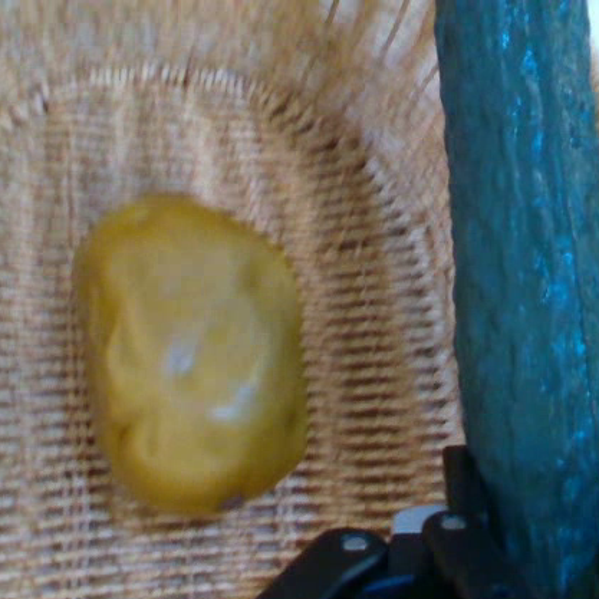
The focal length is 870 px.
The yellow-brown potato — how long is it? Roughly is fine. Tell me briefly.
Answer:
around 4 inches
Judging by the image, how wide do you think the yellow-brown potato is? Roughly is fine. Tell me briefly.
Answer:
Roughly 2 inches.
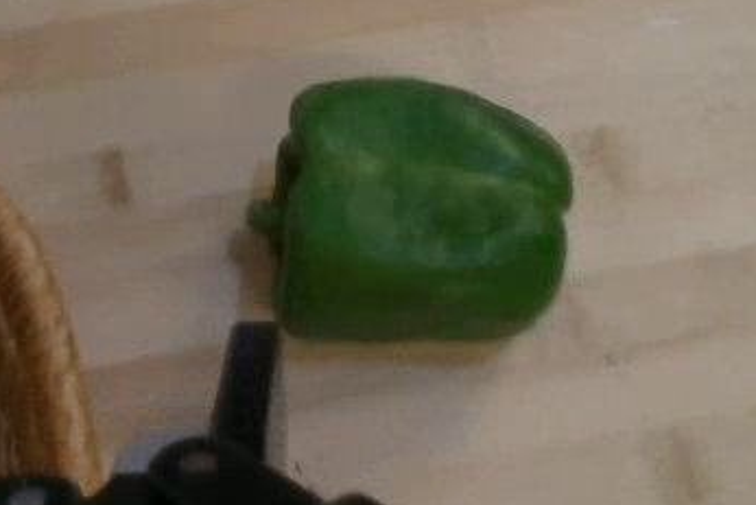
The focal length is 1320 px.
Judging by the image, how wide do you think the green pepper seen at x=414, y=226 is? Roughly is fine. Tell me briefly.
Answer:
Roughly 4 inches.
